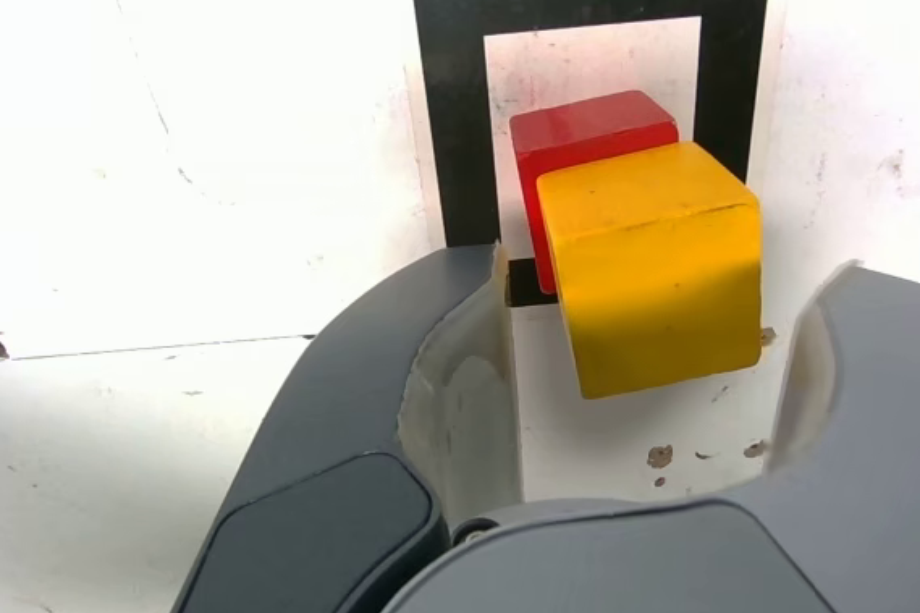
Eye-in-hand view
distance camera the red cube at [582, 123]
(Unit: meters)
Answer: 0.164m
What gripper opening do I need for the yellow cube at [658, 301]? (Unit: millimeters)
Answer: 41mm
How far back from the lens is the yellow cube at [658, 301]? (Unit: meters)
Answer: 0.128m
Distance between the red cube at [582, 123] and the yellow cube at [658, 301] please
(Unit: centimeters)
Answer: 6.0cm
